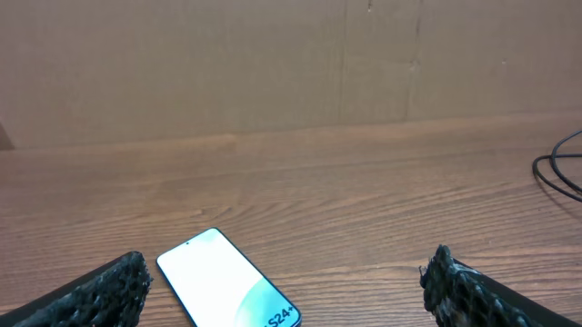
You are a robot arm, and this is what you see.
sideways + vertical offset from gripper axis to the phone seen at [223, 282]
6.6 centimeters to the left and 15.5 centimeters down
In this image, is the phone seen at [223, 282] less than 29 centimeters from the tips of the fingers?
Yes
